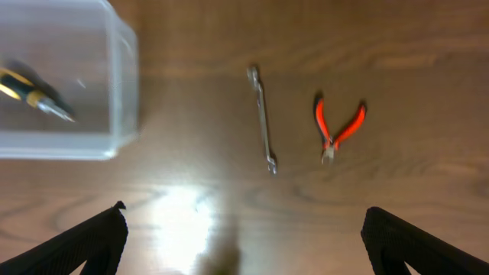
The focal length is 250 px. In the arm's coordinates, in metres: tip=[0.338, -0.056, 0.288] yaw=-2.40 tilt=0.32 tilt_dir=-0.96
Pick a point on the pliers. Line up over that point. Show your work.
Pliers: at (331, 142)
Spot straight below the gripper: (235, 136)
Gap right in the picture ≈ 0.155 m
Gap up in the picture ≈ -0.007 m
Picture right, in the arm's axes = (cos(yaw), sin(yaw)) = (cos(-2.40), sin(-2.40)) = (-0.737, -0.675)
Picture up, in the arm's axes = (-sin(yaw), cos(yaw)) = (0.675, -0.737)
Move = gap right · picture right + gap up · picture up = 0.155 · (-0.737, -0.675) + (-0.007) · (0.675, -0.737) = (-0.119, -0.099) m
Target = tip + move = (0.338, -0.056) + (-0.119, -0.099) = (0.219, -0.155) m
Length of the move = √((-0.119)² + (-0.099)²) = 0.155 m
Lined up before the move (within 0.02 m)? 0.155 ≥ 0.02, so no
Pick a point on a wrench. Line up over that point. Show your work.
Wrench: at (254, 76)
Spot straight below the gripper: (235, 136)
Gap right in the picture ≈ 0.028 m
Gap up in the picture ≈ 0.095 m
Picture right, in the arm's axes = (cos(yaw), sin(yaw)) = (cos(-2.40), sin(-2.40)) = (-0.737, -0.675)
Picture up, in the arm's axes = (-sin(yaw), cos(yaw)) = (0.675, -0.737)
Move = gap right · picture right + gap up · picture up = 0.028 · (-0.737, -0.675) + 0.095 · (0.675, -0.737) = (0.043, -0.089) m
Target = tip + move = (0.338, -0.056) + (0.043, -0.089) = (0.381, -0.145) m
Length of the move = √(0.043² + (-0.089)²) = 0.099 m
Lined up before the move (within 0.02 m)? 0.099 ≥ 0.02, so no
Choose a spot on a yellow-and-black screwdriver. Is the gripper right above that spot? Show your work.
Yellow-and-black screwdriver: at (17, 87)
Spot straight below the gripper: (235, 136)
Gap right in the picture ≈ -0.320 m
Gap up in the picture ≈ 0.072 m
Picture right, in the arm's axes = (cos(yaw), sin(yaw)) = (cos(-2.40), sin(-2.40)) = (-0.737, -0.675)
Picture up, in the arm's axes = (-sin(yaw), cos(yaw)) = (0.675, -0.737)
Move = gap right · picture right + gap up · picture up = -0.320 · (-0.737, -0.675) + 0.072 · (0.675, -0.737) = (0.284, 0.163) m
Target = tip + move = (0.338, -0.056) + (0.284, 0.163) = (0.622, 0.107) m
Length of the move = √(0.284² + 0.163²) = 0.327 m
Lined up (within 0.02 m)? 0.327 ≥ 0.02, so no
